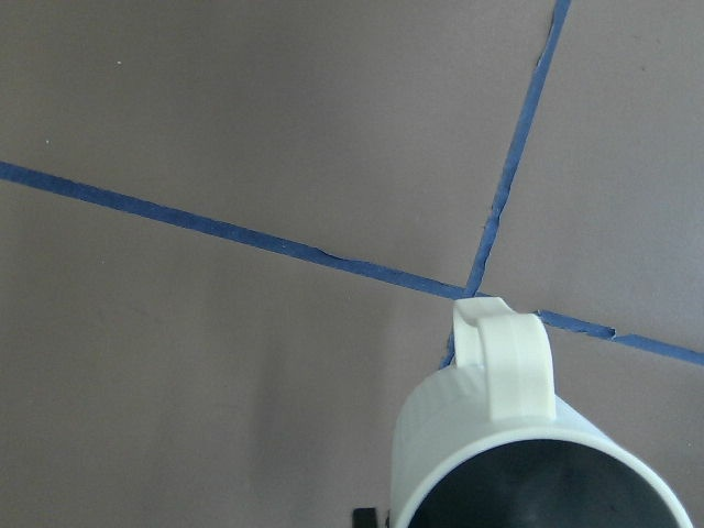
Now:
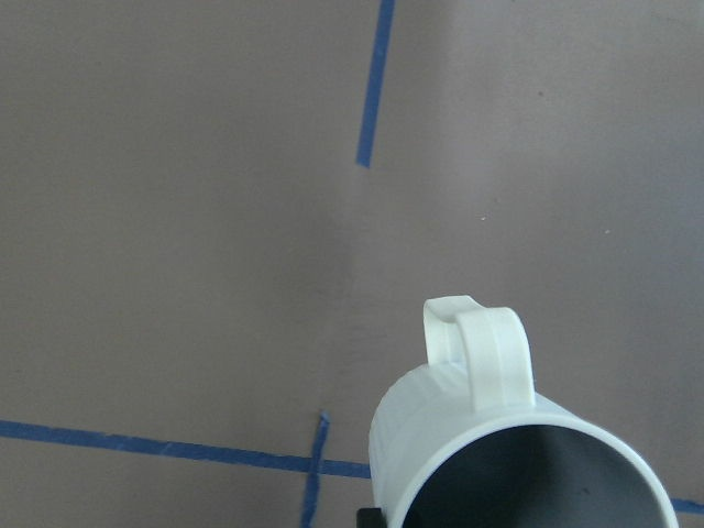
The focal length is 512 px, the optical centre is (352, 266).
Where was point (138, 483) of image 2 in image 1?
out of view
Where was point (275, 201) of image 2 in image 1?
out of view
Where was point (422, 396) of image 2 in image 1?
moved
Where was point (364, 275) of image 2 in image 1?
out of view
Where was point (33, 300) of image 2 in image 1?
out of view
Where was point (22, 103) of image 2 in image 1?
out of view
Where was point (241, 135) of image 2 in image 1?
out of view
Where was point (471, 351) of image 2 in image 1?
moved
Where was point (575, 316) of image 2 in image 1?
out of view
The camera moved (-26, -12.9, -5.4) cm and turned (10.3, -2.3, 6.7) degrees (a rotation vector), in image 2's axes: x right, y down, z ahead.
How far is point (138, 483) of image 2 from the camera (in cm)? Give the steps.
Same point in image 1: out of view, so can't triangulate
Estimated depth ≈ 32.5 cm
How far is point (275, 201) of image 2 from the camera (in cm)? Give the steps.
Same point in image 1: out of view, so can't triangulate
Estimated depth ≈ 34.0 cm
